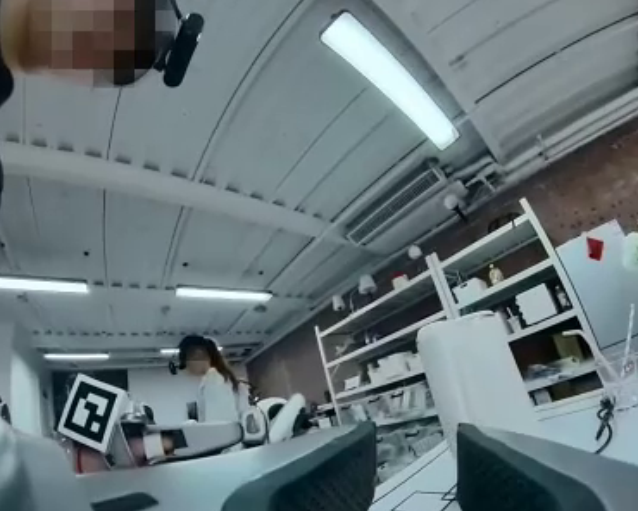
### The point at 475,373 or the surface at 347,301, farther from camera?
the surface at 347,301

### What depth would a depth sensor at the camera report for the surface at 497,187 in meters? Roughly is fine.
approximately 2.3 metres

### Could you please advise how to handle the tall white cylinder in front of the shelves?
Grip it gently around its sides and keep it upright so that it doesn't tip over.

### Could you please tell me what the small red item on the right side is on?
The small red item is on a pale, whitish board by the brick wall.

### How far apart are the point at 475,373 and the surface at 287,251 in real space, point to point in meters? Roughly is fine.
approximately 3.4 metres

### Tell me the distance from the viewpoint to the surface at 287,251. I need it in meters. Roughly is fine.
approximately 3.6 metres

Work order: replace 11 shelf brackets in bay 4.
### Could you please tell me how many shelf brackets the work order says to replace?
11 shelf brackets

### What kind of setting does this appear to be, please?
An indoor workshop or lab

